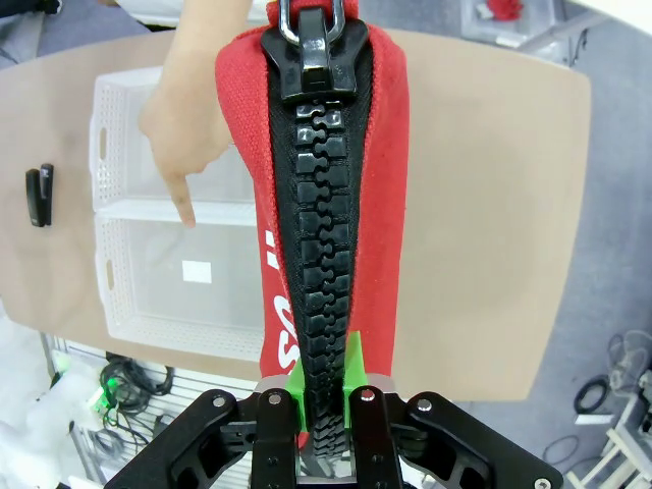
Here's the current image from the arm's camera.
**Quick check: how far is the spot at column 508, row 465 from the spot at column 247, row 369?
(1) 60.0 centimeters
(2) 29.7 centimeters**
(1) 60.0 centimeters

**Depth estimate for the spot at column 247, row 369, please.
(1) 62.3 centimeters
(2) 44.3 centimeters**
(1) 62.3 centimeters

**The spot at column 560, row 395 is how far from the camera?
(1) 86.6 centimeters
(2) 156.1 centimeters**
(2) 156.1 centimeters

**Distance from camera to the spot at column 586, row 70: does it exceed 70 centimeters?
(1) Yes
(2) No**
(1) Yes

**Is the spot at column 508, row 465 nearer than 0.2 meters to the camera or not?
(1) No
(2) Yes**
(2) Yes

